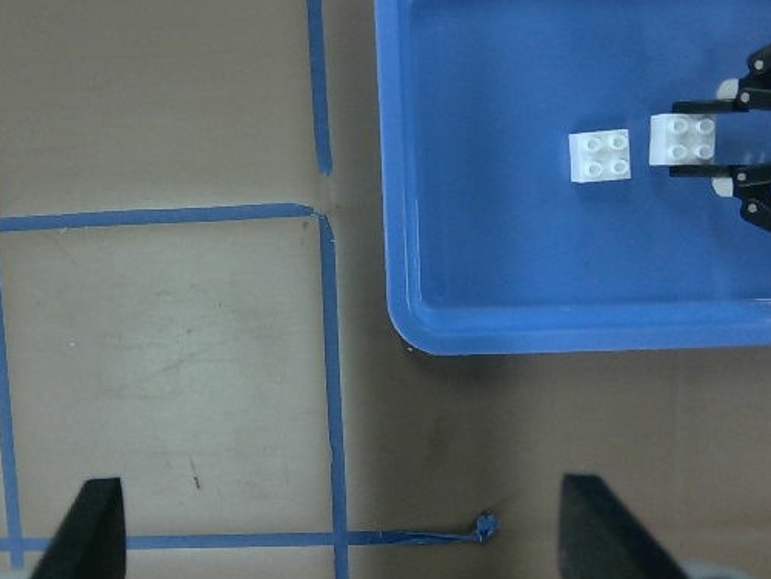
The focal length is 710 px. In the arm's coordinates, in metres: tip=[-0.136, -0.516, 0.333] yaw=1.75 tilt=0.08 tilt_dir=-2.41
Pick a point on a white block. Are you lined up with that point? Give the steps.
White block: at (599, 154)
Spot straight below the gripper: (333, 287)
Error right in the picture ≈ 0.174 m
Error up in the picture ≈ 0.086 m
Picture right, in the arm's axes = (cos(yaw), sin(yaw)) = (cos(1.75), sin(1.75)) = (-0.178, 0.984)
Picture up, in the arm's axes = (-sin(yaw), cos(yaw)) = (-0.984, -0.178)
Move = error right * picture right + error up * picture up = 0.174 * (-0.178, 0.984) + 0.086 * (-0.984, -0.178) = (-0.116, 0.156) m
New position = tip + move = (-0.136, -0.516) + (-0.116, 0.156) = (-0.252, -0.360) m
Length of the move = sqrt((-0.116)^2 + 0.156^2) = 0.194 m
Lined up (within 0.02 m)? 0.194 >= 0.02, so no
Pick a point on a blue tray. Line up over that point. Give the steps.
Blue tray: at (520, 40)
Spot straight below the gripper: (333, 287)
Error right in the picture ≈ 0.130 m
Error up in the picture ≈ 0.166 m
Picture right, in the arm's axes = (cos(yaw), sin(yaw)) = (cos(1.75), sin(1.75)) = (-0.178, 0.984)
Picture up, in the arm's axes = (-sin(yaw), cos(yaw)) = (-0.984, -0.178)
Move = error right * picture right + error up * picture up = 0.130 * (-0.178, 0.984) + 0.166 * (-0.984, -0.178) = (-0.186, 0.098) m
New position = tip + move = (-0.136, -0.516) + (-0.186, 0.098) = (-0.322, -0.418) m
Length of the move = sqrt((-0.186)^2 + 0.098^2) = 0.210 m
Lined up to begin with (within 0.02 m)? 0.210 >= 0.02, so no
